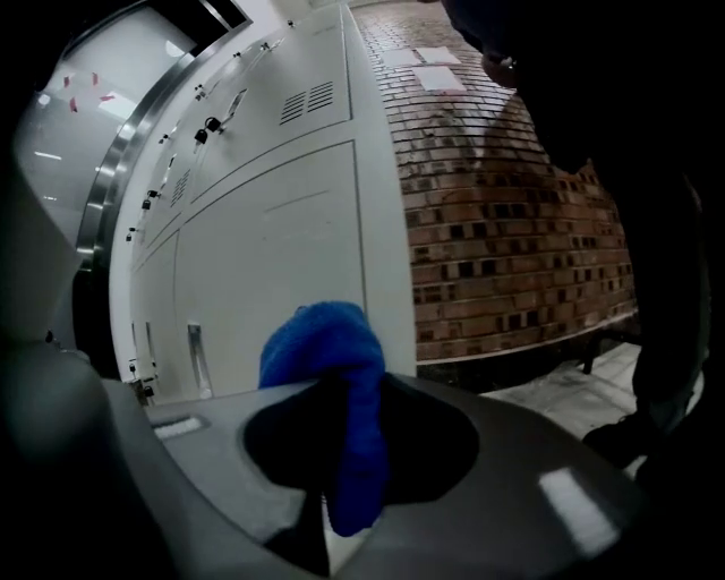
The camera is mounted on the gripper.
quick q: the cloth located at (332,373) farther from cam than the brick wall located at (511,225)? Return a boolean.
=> false
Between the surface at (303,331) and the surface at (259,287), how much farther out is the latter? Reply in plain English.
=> That's about 0.050 m.
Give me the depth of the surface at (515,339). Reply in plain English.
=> Looks like 0.442 m.
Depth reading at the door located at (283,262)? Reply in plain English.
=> Estimated at 0.132 m.
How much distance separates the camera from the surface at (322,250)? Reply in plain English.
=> It's 0.125 m away.
